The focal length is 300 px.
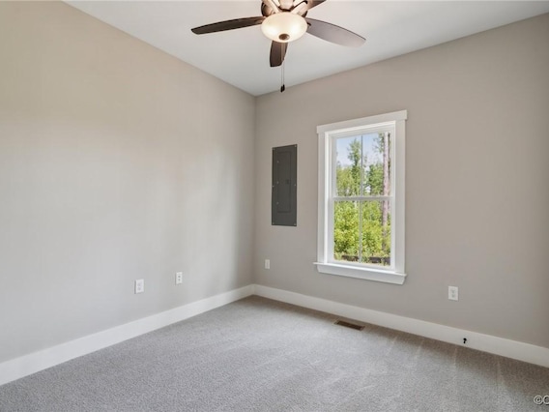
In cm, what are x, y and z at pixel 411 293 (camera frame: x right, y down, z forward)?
(133, 85, 285)

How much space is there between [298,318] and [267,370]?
3.48 feet

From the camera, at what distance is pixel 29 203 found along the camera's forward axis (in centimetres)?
218

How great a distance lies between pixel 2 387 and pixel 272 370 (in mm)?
1771

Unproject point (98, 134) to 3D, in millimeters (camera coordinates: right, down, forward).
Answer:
(-1469, -594, 2550)

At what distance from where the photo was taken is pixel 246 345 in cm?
261

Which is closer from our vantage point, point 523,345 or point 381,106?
point 523,345

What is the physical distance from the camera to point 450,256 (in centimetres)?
263

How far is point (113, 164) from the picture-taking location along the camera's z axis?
2657 mm

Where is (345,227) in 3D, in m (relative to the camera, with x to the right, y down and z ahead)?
(0.82, 0.25, 3.40)

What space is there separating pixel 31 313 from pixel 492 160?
375cm

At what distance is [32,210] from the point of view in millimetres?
2190

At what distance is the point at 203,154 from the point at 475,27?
2835 millimetres

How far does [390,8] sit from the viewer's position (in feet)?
7.41

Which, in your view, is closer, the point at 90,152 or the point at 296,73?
the point at 90,152

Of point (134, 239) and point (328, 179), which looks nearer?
point (134, 239)

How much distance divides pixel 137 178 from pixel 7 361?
5.24ft

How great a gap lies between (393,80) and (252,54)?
57.0 inches

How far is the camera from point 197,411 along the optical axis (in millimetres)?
1781

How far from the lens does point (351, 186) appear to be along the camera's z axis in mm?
3360

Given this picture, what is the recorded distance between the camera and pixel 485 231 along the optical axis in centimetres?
246
